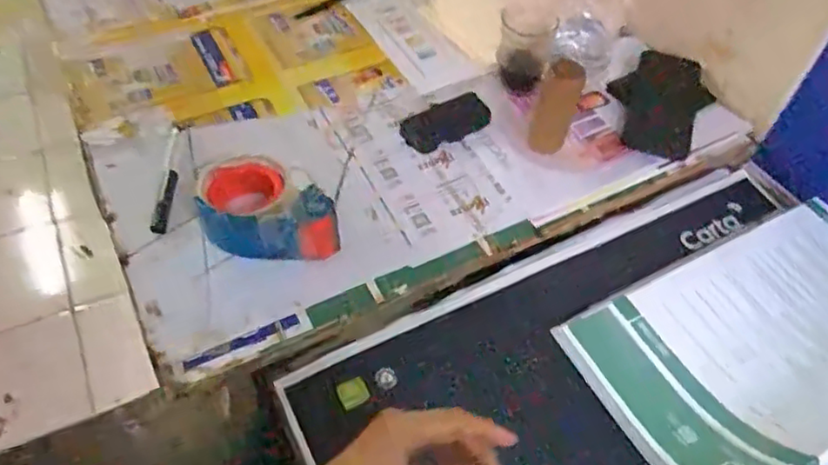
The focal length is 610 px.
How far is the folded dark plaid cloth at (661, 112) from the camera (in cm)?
78.3
